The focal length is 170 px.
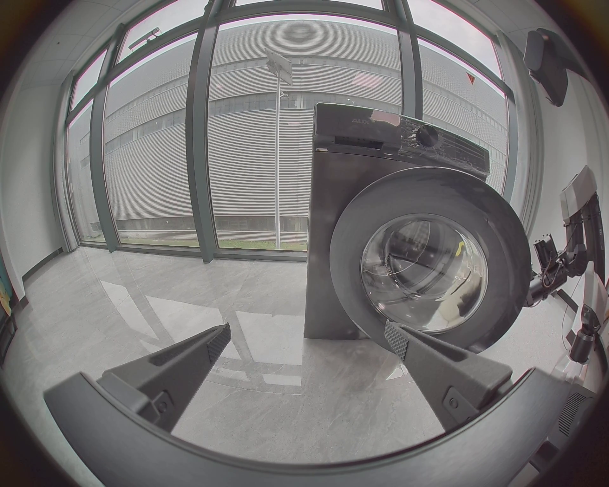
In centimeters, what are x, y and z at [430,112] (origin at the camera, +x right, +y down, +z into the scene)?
(92.6, -95.5, 80.5)

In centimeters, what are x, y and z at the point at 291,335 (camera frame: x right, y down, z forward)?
(-5.7, 41.8, 68.3)

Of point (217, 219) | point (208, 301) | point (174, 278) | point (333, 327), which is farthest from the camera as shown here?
point (217, 219)

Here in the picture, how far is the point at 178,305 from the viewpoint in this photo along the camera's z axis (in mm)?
766

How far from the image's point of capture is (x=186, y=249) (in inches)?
50.77

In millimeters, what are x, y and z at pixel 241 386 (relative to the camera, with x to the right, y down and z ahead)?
(-224, 514, 452)

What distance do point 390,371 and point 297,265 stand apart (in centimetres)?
90.4

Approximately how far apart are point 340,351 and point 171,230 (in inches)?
63.97

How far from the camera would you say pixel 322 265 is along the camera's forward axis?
1.614 ft

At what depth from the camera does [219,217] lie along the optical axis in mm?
1226

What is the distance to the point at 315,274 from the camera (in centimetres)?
50.6

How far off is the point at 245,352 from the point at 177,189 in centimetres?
129.3

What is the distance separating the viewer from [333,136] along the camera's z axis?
0.340 m

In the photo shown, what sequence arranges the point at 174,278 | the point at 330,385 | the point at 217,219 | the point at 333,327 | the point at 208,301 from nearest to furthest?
1. the point at 330,385
2. the point at 333,327
3. the point at 208,301
4. the point at 174,278
5. the point at 217,219

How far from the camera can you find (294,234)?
1279 mm

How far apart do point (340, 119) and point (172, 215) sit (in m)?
1.513

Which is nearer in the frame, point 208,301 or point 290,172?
point 208,301

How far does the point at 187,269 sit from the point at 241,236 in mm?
503

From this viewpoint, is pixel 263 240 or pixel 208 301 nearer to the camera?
pixel 208 301

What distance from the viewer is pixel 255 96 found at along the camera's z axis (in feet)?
2.825

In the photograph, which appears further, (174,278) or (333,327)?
(174,278)

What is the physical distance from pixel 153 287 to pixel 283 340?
3.189 ft

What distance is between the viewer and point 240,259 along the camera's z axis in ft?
4.205
